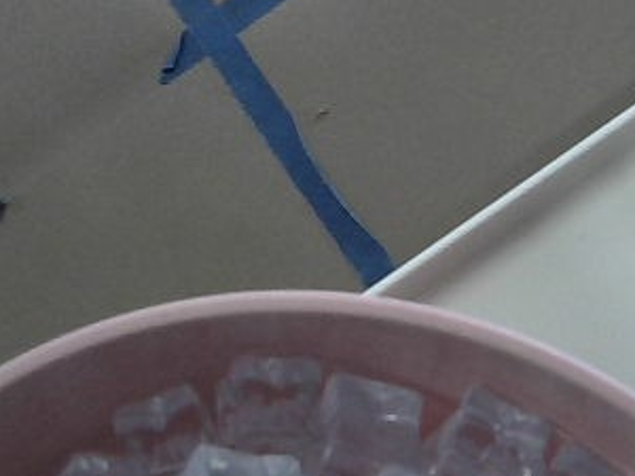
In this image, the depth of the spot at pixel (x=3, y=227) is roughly 0.273m.
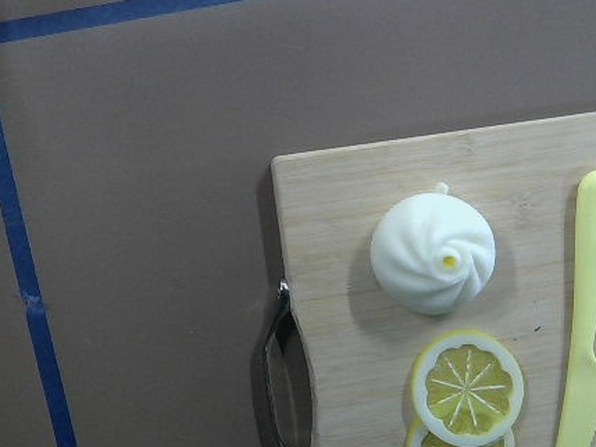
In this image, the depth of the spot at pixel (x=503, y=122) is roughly 0.343m.
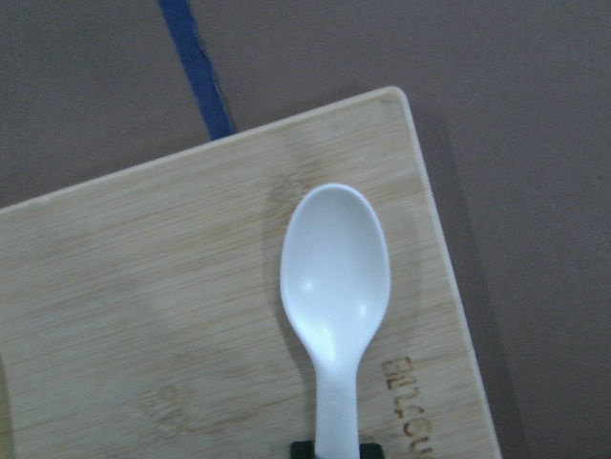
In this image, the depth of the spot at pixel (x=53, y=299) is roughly 0.148m.
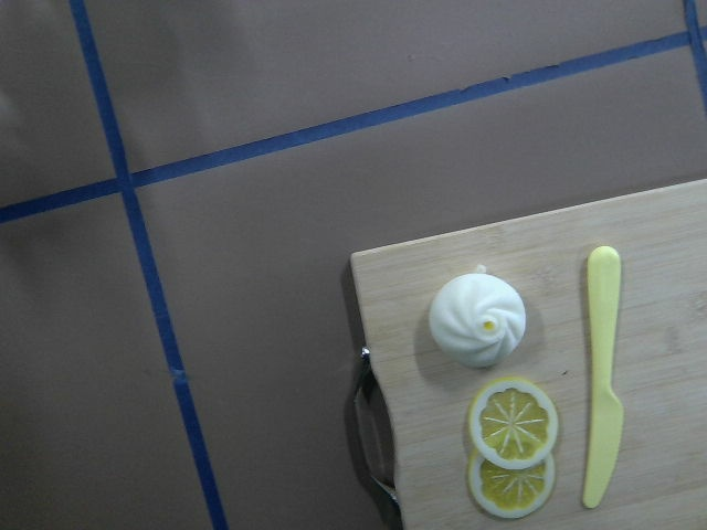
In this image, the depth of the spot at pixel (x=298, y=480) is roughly 0.354m.
